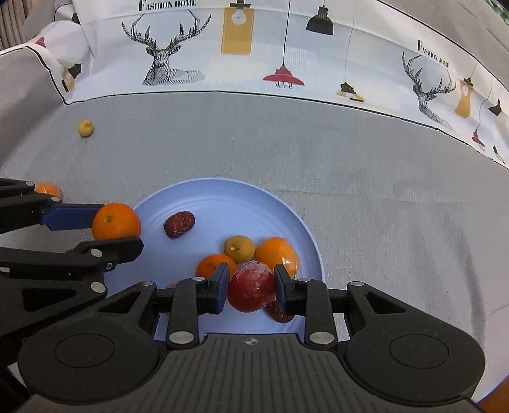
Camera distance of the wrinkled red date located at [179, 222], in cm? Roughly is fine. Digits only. 23
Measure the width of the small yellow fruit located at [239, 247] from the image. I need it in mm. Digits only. 28
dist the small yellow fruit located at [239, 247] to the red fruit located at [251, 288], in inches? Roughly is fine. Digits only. 3
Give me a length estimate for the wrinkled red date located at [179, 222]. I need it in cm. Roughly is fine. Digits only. 3
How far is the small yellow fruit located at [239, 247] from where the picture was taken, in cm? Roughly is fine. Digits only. 21
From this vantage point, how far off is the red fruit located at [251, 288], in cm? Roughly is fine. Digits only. 13
